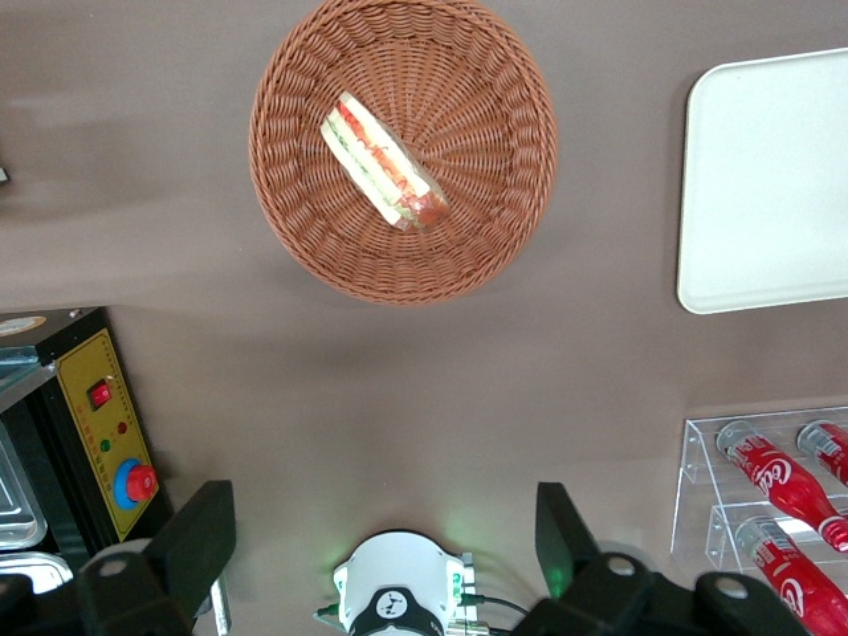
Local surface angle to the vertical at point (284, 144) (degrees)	30
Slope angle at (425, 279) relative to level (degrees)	53
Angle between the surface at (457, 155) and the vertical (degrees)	89
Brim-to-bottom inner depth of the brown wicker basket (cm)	4.7
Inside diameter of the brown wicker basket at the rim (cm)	27.4
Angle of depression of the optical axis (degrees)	69
